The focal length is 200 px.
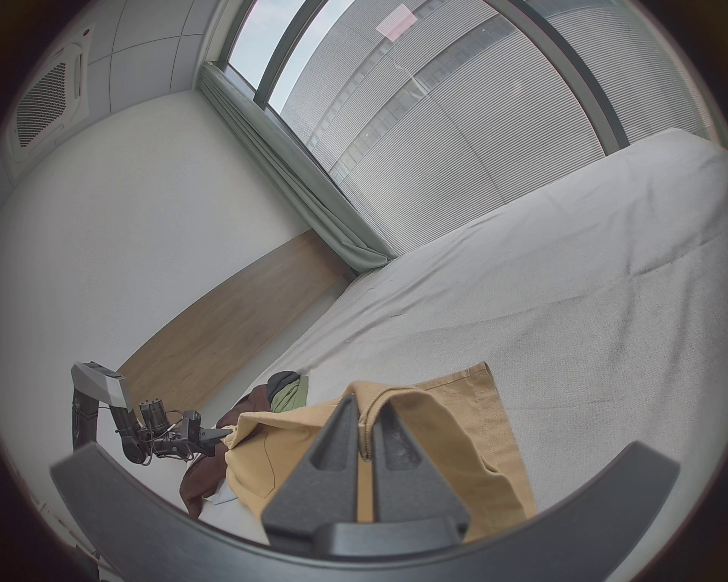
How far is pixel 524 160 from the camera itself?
0.597 metres

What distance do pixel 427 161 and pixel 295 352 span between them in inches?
42.70

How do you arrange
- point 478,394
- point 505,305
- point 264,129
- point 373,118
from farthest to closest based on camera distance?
point 264,129 → point 373,118 → point 505,305 → point 478,394

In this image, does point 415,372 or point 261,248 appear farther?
point 261,248

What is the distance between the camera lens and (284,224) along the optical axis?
1.224m

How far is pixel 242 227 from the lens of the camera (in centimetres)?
104.8

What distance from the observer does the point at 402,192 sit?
1.009m

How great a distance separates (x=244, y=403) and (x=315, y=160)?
4.491 feet

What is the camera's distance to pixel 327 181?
1064 millimetres

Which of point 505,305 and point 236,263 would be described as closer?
point 505,305

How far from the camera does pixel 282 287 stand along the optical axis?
106.8 centimetres

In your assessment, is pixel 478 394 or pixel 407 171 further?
pixel 407 171

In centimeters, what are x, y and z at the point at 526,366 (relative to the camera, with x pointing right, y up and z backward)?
(17.9, -8.2, -16.9)

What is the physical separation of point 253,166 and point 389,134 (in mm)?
1007

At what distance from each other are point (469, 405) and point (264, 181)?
1.609m

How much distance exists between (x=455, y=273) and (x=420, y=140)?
2.515 ft

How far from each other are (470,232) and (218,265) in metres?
1.221

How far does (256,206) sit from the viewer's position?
3.712ft

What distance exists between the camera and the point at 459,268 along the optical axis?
1.604 feet

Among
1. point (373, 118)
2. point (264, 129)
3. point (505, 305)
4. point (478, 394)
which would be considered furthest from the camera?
point (264, 129)

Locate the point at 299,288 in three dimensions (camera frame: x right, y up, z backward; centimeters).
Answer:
(-37.4, 1.8, -112.8)

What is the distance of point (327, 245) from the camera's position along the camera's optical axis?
132.8 cm

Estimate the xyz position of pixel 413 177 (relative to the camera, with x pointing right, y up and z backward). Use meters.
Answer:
(0.264, 0.602, -0.931)
